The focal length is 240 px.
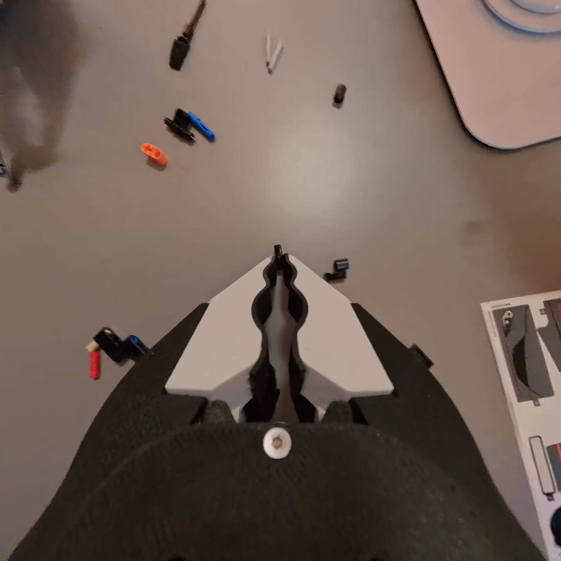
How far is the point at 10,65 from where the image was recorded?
176 mm

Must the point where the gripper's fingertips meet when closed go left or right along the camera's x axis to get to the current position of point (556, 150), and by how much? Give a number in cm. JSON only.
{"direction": "right", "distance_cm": 19.0}

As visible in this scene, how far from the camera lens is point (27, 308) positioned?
0.156 m

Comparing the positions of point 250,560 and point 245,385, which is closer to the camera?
point 250,560

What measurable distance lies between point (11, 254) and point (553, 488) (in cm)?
37.1

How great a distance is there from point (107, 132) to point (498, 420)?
1.057 feet

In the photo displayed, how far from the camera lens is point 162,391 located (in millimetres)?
63

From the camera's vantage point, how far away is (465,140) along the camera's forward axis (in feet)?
0.539

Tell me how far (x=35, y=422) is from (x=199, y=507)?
7.20 inches

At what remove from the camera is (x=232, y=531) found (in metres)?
0.039

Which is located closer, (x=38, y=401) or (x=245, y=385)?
(x=245, y=385)

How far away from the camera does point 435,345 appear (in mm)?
149

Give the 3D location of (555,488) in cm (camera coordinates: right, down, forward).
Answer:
(16.1, 12.2, 13.8)

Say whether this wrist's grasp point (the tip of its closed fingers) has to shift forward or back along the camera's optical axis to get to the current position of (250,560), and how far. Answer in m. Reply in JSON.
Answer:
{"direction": "back", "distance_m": 0.116}

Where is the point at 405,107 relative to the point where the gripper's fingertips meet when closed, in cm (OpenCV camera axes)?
(8.9, -10.8, 1.5)

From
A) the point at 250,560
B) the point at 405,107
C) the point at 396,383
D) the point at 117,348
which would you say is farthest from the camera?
the point at 405,107

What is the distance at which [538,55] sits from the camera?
0.166 metres

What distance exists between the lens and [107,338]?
0.479 ft

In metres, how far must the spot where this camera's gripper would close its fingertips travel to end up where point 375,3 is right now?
0.207

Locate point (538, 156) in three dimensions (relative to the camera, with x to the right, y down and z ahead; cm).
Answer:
(17.7, -8.5, 16.2)

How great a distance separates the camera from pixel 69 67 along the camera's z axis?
0.175m

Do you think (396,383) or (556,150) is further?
(556,150)

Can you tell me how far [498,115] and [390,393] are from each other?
0.212 metres

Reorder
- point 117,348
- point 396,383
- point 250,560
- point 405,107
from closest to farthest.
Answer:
point 250,560 → point 396,383 → point 117,348 → point 405,107

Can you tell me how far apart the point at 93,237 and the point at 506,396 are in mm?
286

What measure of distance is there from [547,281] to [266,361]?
195 millimetres

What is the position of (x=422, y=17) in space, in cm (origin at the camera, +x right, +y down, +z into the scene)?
(10.3, -19.1, 17.1)
